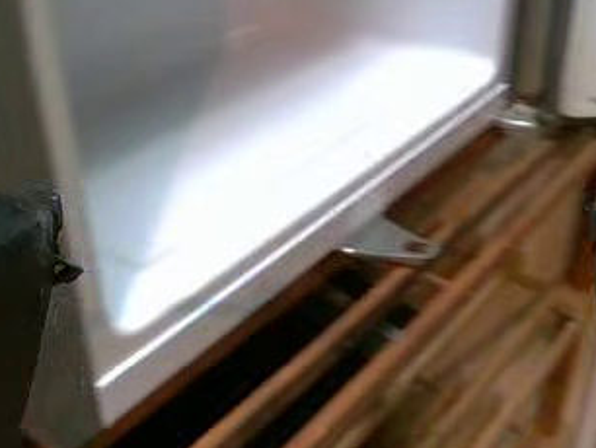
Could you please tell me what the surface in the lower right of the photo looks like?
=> It looks like a brown, wooden-looking surface made of slats or bars with gaps between them.
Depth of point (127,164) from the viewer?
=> 44.7 cm
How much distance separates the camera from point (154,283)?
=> 35.7 cm
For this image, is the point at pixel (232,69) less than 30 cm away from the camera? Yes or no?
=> No
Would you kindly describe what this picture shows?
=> A blurry, tilted close-up shows a pale, brightly lit, smooth panel or compartment with a light rim and a small metal bracket at its edge, beside brown slats and a dark object at the left.
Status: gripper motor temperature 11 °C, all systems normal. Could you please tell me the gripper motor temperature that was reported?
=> 11 °C
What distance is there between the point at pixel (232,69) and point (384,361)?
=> 26.2 cm
